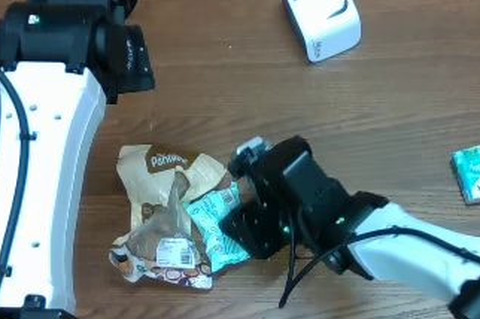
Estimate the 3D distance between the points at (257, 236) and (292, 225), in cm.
5.4
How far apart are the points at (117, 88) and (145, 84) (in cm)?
4.0
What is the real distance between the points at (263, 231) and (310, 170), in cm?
14.3
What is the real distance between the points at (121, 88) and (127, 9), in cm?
10.9
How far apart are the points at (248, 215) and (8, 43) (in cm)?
36.1
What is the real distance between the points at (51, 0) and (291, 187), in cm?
28.5
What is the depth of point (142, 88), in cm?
71.7
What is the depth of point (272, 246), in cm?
82.1
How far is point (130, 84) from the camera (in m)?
0.691
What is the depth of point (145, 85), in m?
0.718
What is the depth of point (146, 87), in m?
0.719
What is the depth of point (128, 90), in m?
0.691
